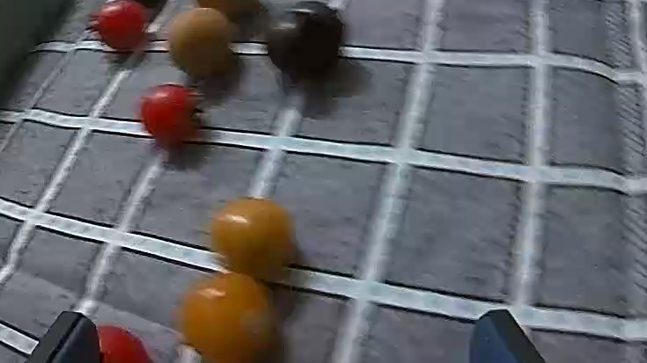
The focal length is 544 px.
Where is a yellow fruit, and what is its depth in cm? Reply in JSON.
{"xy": [228, 321], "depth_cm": 12.0}
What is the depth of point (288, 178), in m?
0.162
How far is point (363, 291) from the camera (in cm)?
13.5
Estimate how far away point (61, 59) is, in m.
0.233
